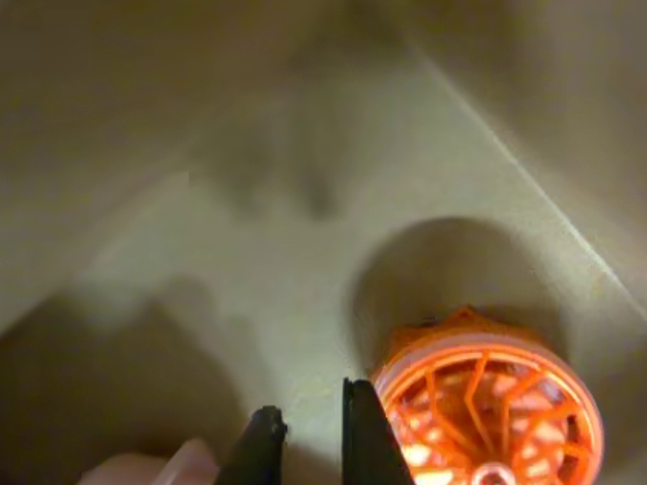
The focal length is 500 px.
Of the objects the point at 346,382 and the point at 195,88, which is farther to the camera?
the point at 195,88

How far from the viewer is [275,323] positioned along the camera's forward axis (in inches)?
5.49

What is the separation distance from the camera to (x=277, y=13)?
124 mm

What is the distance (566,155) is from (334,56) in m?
0.060

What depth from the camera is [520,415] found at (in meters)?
0.123

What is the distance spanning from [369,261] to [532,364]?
0.046 metres

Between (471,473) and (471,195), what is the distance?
67mm

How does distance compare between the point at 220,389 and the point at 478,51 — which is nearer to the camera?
the point at 478,51

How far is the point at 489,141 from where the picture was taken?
0.413ft

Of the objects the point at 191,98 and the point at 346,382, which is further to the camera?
the point at 191,98

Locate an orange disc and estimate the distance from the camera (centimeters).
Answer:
(487, 421), 12.3 centimeters

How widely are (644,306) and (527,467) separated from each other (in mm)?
50

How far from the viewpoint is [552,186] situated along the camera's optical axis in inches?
4.97

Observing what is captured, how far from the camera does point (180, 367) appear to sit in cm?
14.5

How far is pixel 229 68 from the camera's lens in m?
0.127

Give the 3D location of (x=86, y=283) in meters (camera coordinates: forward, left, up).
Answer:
(0.141, 0.070, -0.012)

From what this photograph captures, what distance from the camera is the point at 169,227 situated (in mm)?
137

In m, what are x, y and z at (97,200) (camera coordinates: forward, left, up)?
(0.134, 0.063, 0.012)
